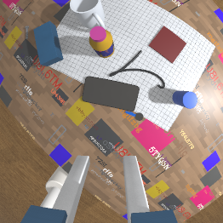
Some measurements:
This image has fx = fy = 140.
<question>How far is the key beyond where the jaws currently end, along the gripper axis? Answer in a sentence.</question>
<answer>I'd say 25.5 centimetres.</answer>
<question>Up or down relative to the camera picture to get the arm pointing at the bottle? Answer in a sentence.</question>
<answer>Go up.</answer>
<question>Do I correct left or right to get aligned with the key? Tell me briefly.</question>
<answer>Going by the photo, right.</answer>
<question>How far ahead of your fingertips is the cylinder, counting only the way the gripper faces? Tell me briefly.</question>
<answer>Close to 18.2 centimetres.</answer>
<question>Where's the tile @ (x=167, y=44) relative to you, gripper frame, all three ways? Answer in a sentence.</question>
<answer>Move 14.7 centimetres to the right, 18.7 centimetres up and 25.5 centimetres forward.</answer>
